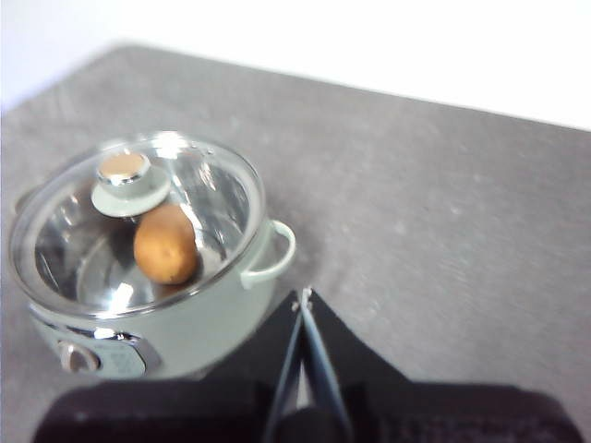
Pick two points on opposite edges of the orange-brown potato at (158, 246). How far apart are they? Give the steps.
Real span ≈ 6.2 cm
Edge pixels: (134, 252), (195, 239)
Apparent span = √((195 − 134)² + (252 − 239)²) = 62 px
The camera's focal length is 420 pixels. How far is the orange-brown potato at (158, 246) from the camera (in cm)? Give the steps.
Depth = focal length × real span ÷ apparent span = 420 × 6.2 ÷ 62 = 42.0 cm
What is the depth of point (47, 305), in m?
0.338
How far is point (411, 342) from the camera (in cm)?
45.3
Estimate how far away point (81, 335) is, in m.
0.337
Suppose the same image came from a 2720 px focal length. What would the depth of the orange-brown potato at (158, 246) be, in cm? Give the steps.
Depth = focal length × real span ÷ apparent span = 2720 × 6.2 ÷ 62 = 272.0 cm
